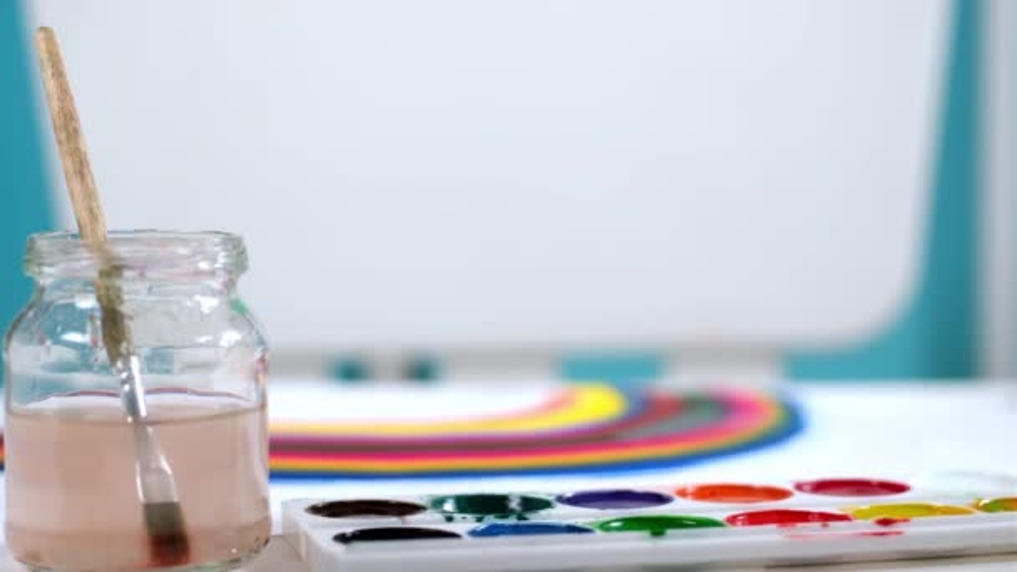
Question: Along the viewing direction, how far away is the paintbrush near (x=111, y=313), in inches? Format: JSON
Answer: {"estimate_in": 23.7}

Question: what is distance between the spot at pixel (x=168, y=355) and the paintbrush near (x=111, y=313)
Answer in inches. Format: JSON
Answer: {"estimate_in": 1.0}

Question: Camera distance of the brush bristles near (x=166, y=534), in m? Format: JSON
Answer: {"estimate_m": 0.589}

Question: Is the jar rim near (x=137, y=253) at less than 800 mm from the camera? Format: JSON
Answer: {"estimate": true}

